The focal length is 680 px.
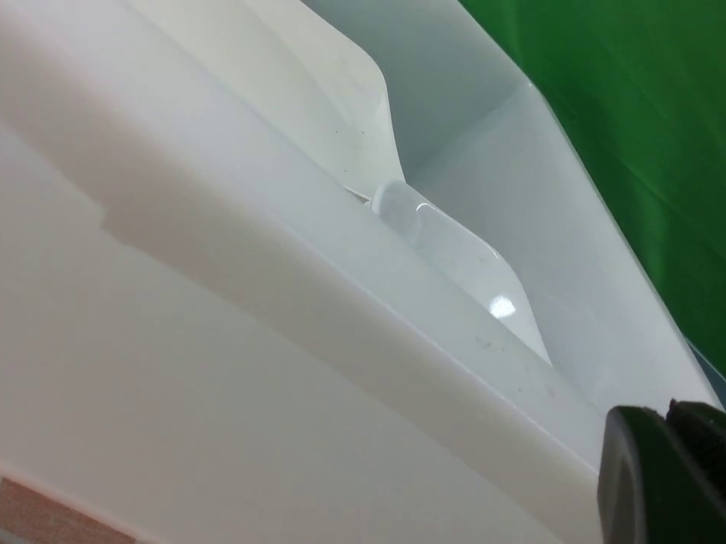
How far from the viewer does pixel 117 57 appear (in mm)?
101

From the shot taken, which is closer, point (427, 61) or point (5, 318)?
point (5, 318)

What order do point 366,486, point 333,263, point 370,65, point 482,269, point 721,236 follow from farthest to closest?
point 721,236 > point 370,65 > point 482,269 > point 366,486 > point 333,263

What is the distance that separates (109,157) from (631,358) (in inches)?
11.50

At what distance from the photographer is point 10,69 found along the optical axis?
9.5 centimetres

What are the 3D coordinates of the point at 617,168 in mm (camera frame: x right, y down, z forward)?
(244, -99, 645)

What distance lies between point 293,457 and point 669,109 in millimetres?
570

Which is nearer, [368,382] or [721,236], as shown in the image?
[368,382]

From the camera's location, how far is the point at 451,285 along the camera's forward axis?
0.138 meters

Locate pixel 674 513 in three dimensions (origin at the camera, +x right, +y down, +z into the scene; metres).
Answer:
(0.040, 0.031, 0.085)

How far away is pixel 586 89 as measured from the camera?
2.000 feet

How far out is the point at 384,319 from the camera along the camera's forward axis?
0.115m

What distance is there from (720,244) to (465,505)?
61.4cm

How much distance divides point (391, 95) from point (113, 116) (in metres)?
0.519

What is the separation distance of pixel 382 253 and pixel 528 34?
534mm

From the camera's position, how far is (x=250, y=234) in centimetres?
10.6

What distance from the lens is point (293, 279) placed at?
0.361ft

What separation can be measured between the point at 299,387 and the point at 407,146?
51.7 centimetres

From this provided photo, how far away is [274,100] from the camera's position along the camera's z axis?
0.452 metres

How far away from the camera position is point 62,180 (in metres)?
0.104

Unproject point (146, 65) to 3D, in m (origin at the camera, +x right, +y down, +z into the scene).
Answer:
(-0.032, -0.031, 0.104)

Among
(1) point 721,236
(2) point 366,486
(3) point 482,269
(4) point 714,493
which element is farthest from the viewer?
(1) point 721,236

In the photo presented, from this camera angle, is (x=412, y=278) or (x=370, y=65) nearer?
(x=412, y=278)
